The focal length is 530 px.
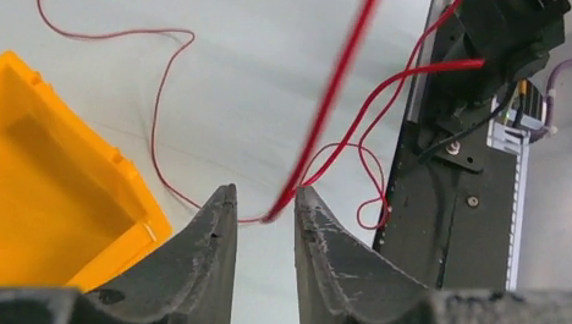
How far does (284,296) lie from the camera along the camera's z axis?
17.01 inches

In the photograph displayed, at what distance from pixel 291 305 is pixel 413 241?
4.94 inches

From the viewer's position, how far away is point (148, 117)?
46.9 centimetres

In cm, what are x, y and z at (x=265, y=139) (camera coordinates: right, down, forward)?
(-1.9, -2.1, 48.6)

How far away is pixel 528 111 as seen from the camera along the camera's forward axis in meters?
0.56

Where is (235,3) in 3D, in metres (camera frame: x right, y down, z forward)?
(-0.054, -0.167, 0.542)

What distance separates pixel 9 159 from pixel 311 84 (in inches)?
11.03

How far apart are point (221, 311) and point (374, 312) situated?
0.145 ft

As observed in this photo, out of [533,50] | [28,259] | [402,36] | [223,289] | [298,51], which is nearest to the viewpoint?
[223,289]

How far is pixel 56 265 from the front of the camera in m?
0.40

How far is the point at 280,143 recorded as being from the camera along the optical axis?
1.597 feet

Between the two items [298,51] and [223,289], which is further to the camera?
[298,51]

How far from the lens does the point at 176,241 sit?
10.1 cm

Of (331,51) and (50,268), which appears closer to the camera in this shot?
(50,268)

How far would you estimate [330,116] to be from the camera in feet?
1.68

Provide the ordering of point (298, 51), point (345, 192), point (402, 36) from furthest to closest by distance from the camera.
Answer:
point (402, 36)
point (298, 51)
point (345, 192)

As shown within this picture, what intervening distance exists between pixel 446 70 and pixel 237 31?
21.1 centimetres

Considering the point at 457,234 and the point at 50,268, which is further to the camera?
the point at 457,234

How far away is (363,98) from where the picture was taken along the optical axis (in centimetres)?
52.9

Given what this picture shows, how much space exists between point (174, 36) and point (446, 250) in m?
0.33

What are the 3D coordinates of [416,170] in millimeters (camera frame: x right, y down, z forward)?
(123, 8, 504)

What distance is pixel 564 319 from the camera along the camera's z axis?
34mm

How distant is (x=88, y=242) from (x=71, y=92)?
14.1 centimetres
